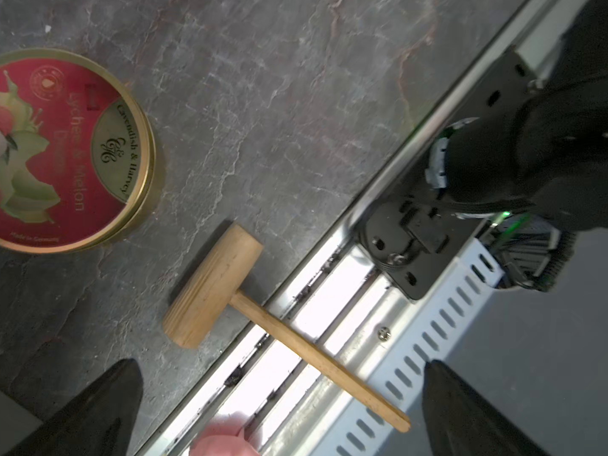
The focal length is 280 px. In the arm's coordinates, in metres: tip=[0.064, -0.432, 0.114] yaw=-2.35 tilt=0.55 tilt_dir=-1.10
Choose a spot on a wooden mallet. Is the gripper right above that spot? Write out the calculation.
Wooden mallet: at (213, 286)
Spot straight below the gripper: (249, 308)
Gap right in the picture ≈ -0.023 m
Gap up in the picture ≈ 0.016 m
Picture right, in the arm's axes = (cos(yaw), sin(yaw)) = (cos(-2.35), sin(-2.35)) = (-0.703, -0.711)
Picture up, in the arm's axes = (-sin(yaw), cos(yaw)) = (0.711, -0.703)
Move = gap right × picture right + gap up × picture up = -0.023 × (-0.703, -0.711) + 0.016 × (0.711, -0.703) = (0.028, 0.005) m
New position = tip + move = (0.064, -0.432) + (0.028, 0.005) = (0.092, -0.427) m
Distance to move = √(0.028² + 0.005²) = 0.028 m
Lined up (within 0.02 m)? 0.028 ≥ 0.02, so no
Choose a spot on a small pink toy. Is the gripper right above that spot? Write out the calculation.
Small pink toy: at (227, 454)
Spot straight below the gripper: (249, 308)
Gap right in the picture ≈ -0.014 m
Gap up in the picture ≈ -0.080 m
Picture right, in the arm's axes = (cos(yaw), sin(yaw)) = (cos(-2.35), sin(-2.35)) = (-0.703, -0.711)
Picture up, in the arm's axes = (-sin(yaw), cos(yaw)) = (0.711, -0.703)
Move = gap right × picture right + gap up × picture up = -0.014 × (-0.703, -0.711) + (-0.080) × (0.711, -0.703) = (-0.047, 0.066) m
New position = tip + move = (0.064, -0.432) + (-0.047, 0.066) = (0.017, -0.366) m
Distance to move = √((-0.047)² + 0.066²) = 0.081 m
Lined up (within 0.02 m)? 0.081 ≥ 0.02, so no
